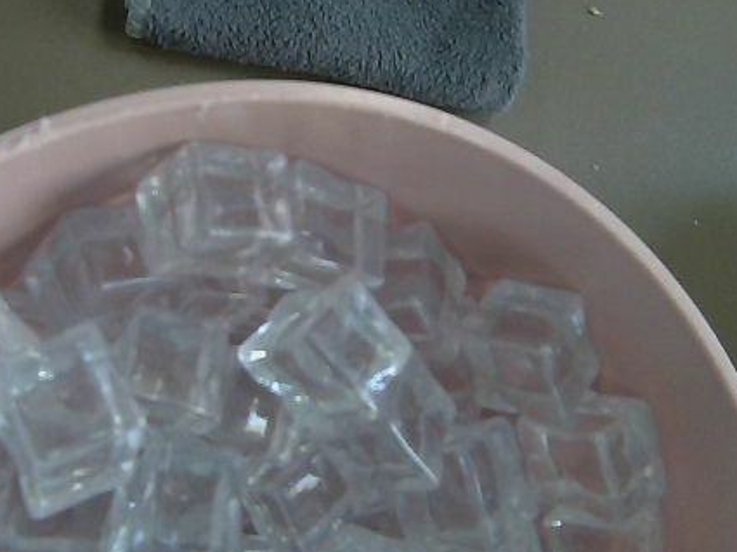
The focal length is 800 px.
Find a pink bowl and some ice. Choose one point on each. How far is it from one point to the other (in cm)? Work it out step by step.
Pink bowl: at (510, 214), depth ≈ 16.5 cm
Ice: at (66, 417), depth ≈ 14.6 cm
Gap across the image ≈ 9.3 cm
Depth gap = 16.5 − 14.6 = 1.9 cm
Distance = √(gap across the image² + depth gap²) = √(9.3² + 1.9²) = 9.5 cm
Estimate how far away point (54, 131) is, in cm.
12.1
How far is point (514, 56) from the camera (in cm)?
24.9
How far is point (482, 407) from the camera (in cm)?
17.3
